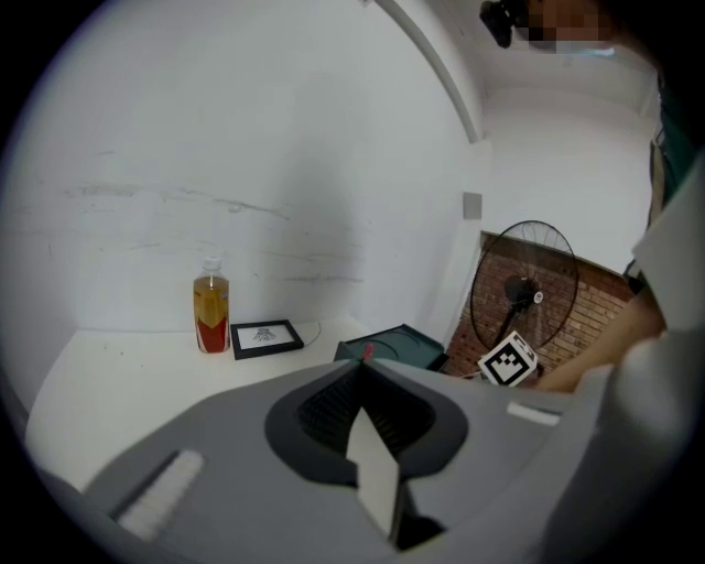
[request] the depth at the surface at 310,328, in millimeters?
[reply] roughly 456 mm
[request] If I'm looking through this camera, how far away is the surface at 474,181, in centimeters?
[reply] roughly 99.6 cm
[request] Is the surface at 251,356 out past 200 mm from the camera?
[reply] yes
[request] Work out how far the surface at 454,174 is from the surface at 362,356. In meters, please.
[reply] roughly 1.192 m
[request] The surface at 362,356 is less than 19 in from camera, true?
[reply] yes
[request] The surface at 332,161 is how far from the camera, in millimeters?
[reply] roughly 373 mm
